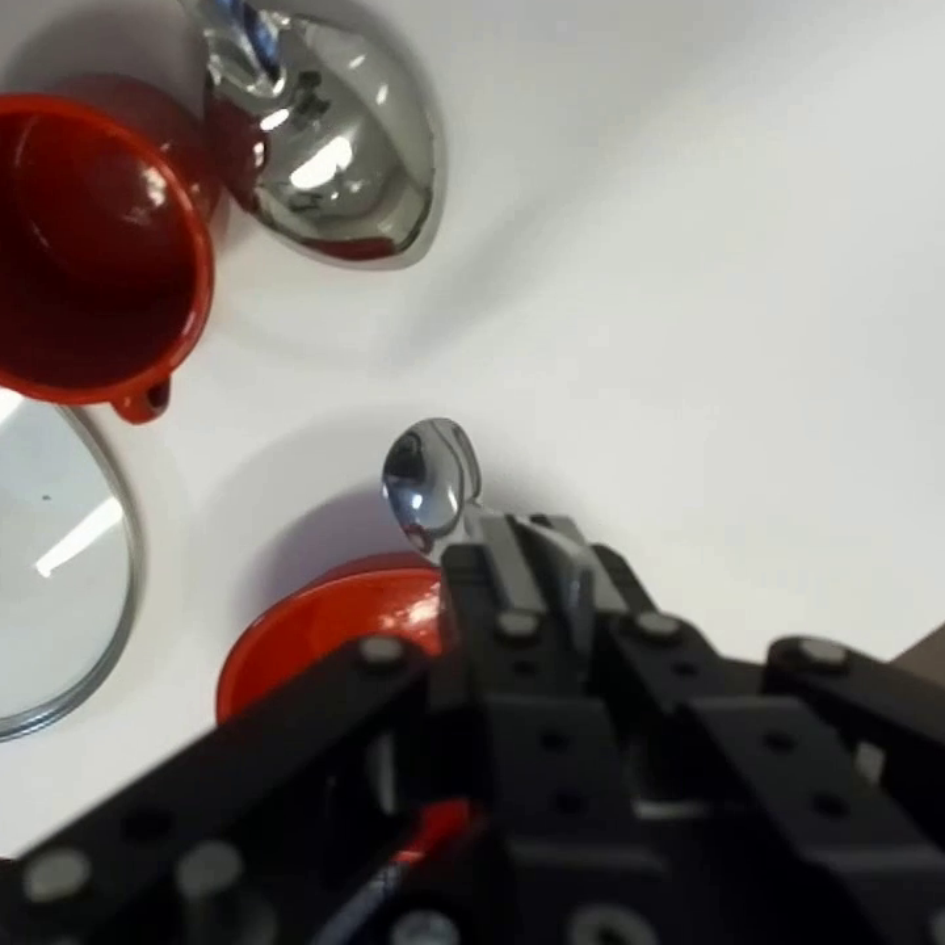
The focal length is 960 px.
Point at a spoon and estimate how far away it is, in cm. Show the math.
Location: (320, 126)
Edges: (211, 145), (422, 100)
Size in the image = sqrt((422 - 211)^2 + (145 - 100)^2) = 216 px
Physical size: about 7.3 cm
Distance from the camera = focal length * physical size / size in the image = 960 * 7.3 / 216 = 32.4 cm
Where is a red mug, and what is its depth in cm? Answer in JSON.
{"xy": [58, 192], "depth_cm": 33.8}
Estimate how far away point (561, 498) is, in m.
0.409
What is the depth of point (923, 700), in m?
0.114
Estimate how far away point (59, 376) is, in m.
0.304
